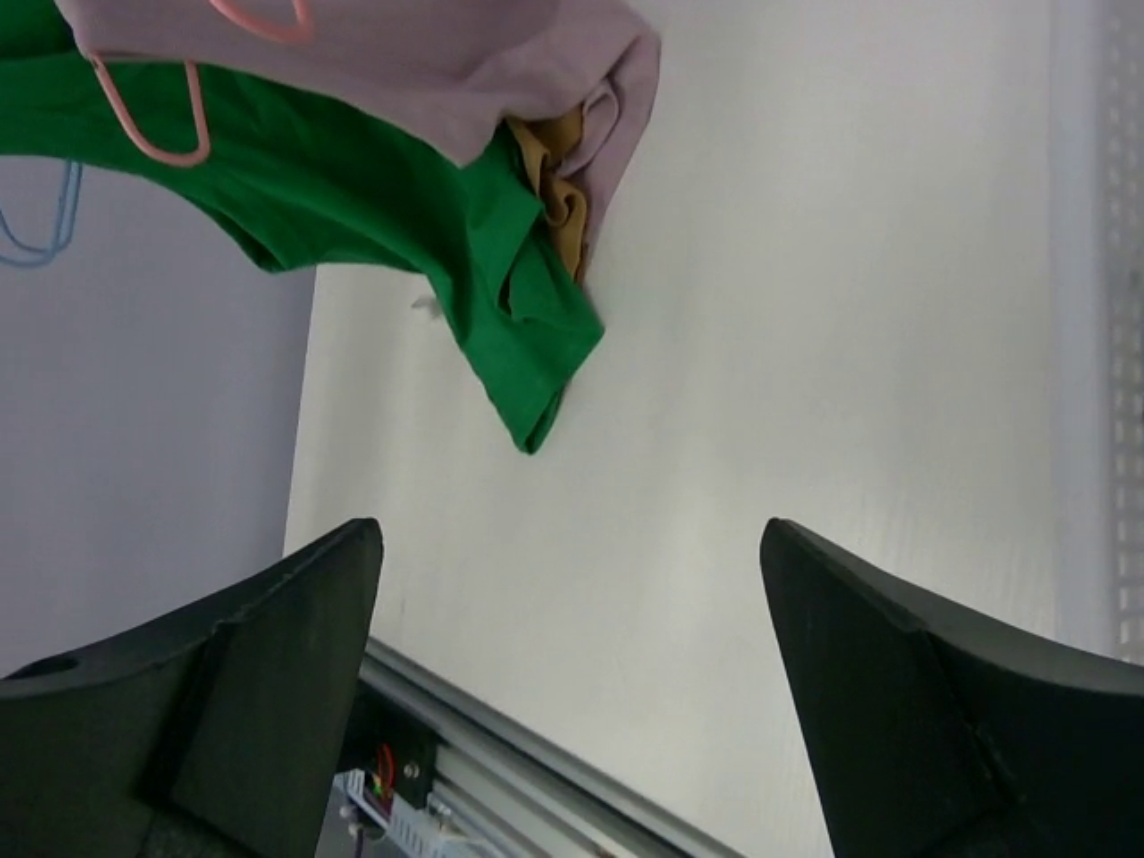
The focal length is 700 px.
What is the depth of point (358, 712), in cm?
64.5
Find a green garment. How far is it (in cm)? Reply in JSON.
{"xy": [311, 183], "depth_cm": 46.6}
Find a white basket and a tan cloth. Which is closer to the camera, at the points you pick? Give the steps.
White basket: at (1098, 34), depth ≈ 29.8 cm
Tan cloth: at (546, 142), depth ≈ 51.9 cm
Compare the depths: 29.8 < 51.9
Closer to the camera: white basket
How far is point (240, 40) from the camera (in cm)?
34.1
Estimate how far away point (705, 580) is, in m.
0.43
